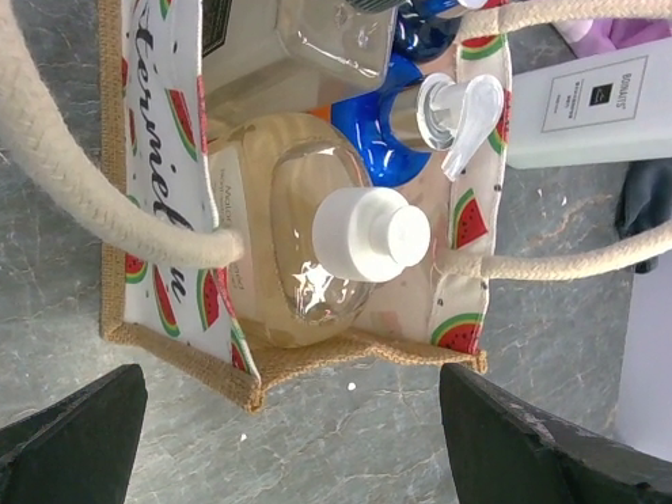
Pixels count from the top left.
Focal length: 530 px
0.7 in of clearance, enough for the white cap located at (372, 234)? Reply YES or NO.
NO
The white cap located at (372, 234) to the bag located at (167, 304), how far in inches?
around 4.9 in
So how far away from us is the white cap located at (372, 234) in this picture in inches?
around 6.4 in
